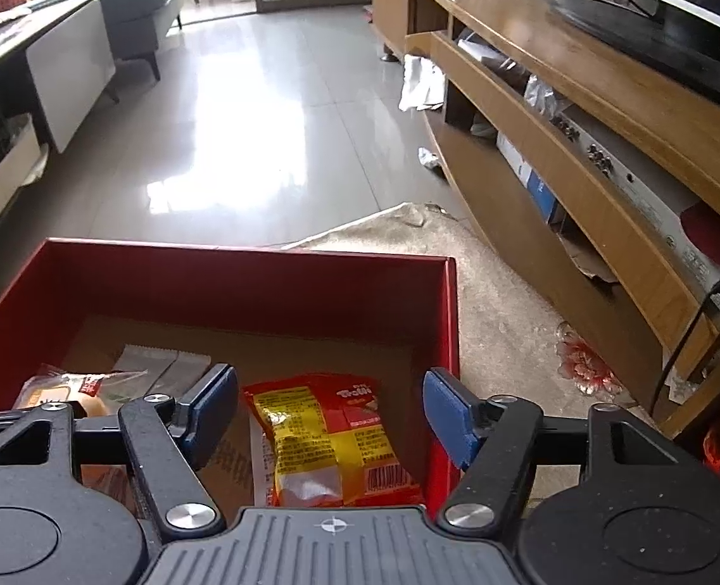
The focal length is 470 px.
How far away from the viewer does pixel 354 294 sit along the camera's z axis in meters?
0.271

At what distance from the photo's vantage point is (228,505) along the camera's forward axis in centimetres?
22.2

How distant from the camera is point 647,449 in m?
0.074

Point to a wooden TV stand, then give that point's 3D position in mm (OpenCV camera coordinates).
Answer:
(588, 106), at (192, -151, 337)

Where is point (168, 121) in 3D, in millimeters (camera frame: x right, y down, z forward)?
(-522, -465, 1158)

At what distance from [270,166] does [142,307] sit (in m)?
0.720

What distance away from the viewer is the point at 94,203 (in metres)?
0.884

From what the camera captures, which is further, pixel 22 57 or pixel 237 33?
pixel 237 33

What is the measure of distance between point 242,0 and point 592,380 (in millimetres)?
2856

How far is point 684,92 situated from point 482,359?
14.21 inches

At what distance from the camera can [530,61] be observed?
0.401m

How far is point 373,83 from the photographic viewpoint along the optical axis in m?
1.297

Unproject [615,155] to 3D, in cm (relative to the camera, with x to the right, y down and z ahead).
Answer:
(24.3, -12.5, 38.4)

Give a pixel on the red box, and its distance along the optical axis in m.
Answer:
(240,277), 0.272 m

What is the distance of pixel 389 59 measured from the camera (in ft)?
4.754

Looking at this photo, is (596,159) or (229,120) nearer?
(596,159)

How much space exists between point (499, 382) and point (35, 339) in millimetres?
298

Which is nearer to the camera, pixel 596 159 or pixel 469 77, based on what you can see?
pixel 596 159

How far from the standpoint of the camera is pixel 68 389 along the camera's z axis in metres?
0.199
